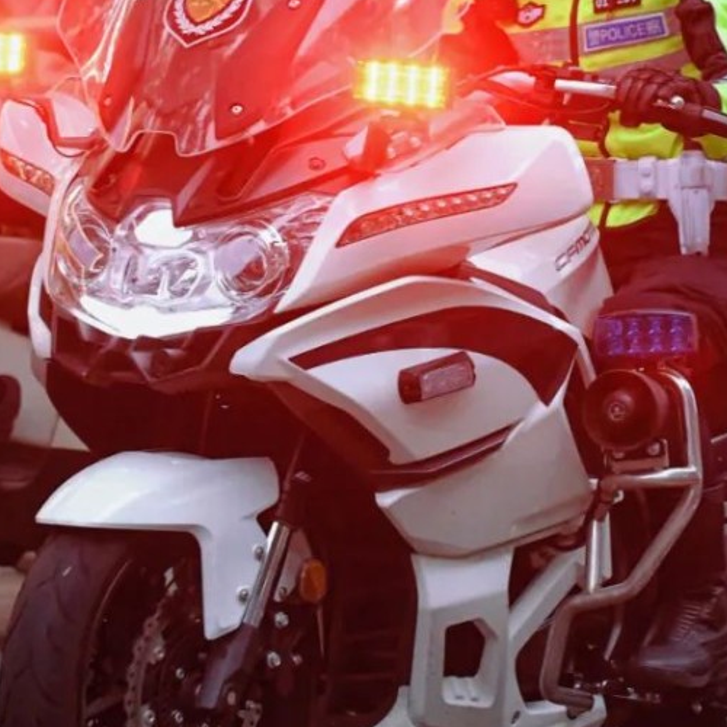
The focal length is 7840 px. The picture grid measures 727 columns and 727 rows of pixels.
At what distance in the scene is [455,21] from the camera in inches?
532

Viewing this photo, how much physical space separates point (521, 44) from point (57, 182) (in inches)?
41.7

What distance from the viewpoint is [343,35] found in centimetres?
1214

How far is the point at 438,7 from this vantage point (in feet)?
40.4

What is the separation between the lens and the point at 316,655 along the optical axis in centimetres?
1217

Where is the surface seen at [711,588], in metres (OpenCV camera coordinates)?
(0.57, 0.37, 12.89)

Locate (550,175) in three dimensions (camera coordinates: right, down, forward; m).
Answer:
(0.29, -0.30, 12.30)

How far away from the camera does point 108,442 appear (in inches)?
484

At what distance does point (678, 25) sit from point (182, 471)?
5.81ft

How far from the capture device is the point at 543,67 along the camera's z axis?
12484 mm

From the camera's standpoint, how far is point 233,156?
11.9 m

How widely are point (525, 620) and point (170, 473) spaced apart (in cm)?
100

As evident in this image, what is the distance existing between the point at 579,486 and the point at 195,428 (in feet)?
2.99

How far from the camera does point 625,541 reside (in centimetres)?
1294

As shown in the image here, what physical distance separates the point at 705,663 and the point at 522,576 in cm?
34

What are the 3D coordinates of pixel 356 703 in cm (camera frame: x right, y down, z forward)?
(-1, 54, 1239)

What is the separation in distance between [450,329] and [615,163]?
3.63 feet

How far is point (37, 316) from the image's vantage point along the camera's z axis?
483 inches
